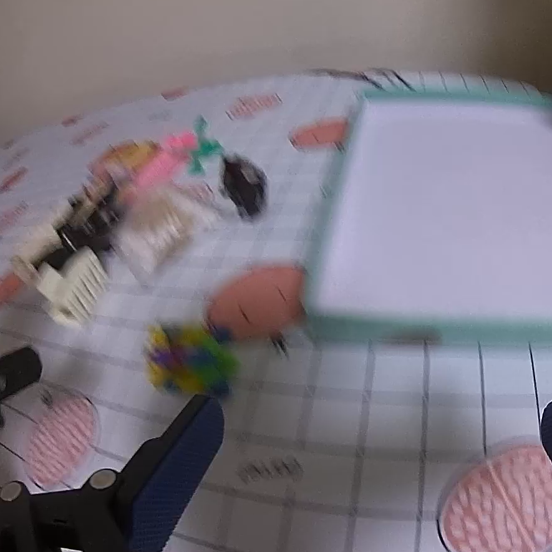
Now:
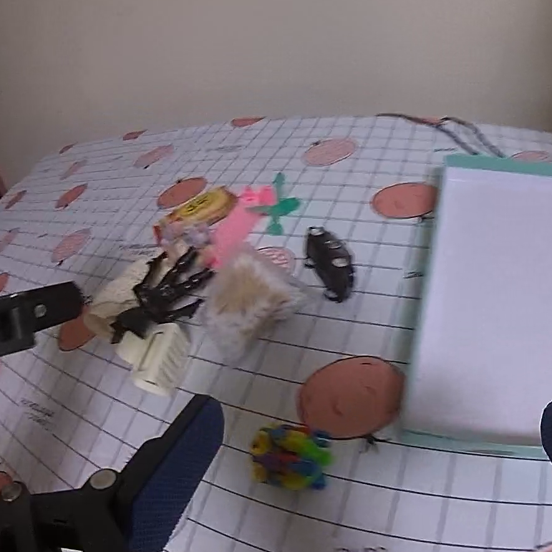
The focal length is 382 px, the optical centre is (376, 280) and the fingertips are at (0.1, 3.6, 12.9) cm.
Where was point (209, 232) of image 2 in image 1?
[130, 172]
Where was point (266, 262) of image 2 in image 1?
[182, 193]
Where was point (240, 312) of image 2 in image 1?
[153, 233]
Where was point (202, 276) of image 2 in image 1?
[123, 213]
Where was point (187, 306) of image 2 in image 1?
[106, 239]
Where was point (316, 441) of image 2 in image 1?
[220, 343]
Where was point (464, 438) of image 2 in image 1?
[382, 322]
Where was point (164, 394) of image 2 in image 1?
[80, 326]
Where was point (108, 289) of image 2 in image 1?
[34, 235]
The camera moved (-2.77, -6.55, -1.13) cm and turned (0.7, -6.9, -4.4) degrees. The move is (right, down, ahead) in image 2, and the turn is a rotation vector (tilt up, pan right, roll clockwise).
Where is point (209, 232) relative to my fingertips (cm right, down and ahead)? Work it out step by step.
Match in image 1: (130, 172)
Lens distortion: too large to triangulate
Estimated depth ~ 31.1 cm
Right of the camera ~ -14.7 cm
Down from the camera ~ -4.2 cm
Offset = (right, down, depth) - fingertips = (-14.7, -4.2, 31.1) - (0.1, 3.6, 12.9) = (-14.8, -7.8, 18.2) cm
Is that point where the fingertips would close? no
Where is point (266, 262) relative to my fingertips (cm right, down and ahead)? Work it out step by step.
Match in image 1: (182, 193)
Lens distortion: too large to triangulate
Estimated depth ~ 30.7 cm
Right of the camera ~ -9.1 cm
Down from the camera ~ -1.5 cm
Offset = (right, down, depth) - fingertips = (-9.1, -1.5, 30.7) - (0.1, 3.6, 12.9) = (-9.2, -5.1, 17.8) cm
Is that point where the fingertips would close? no
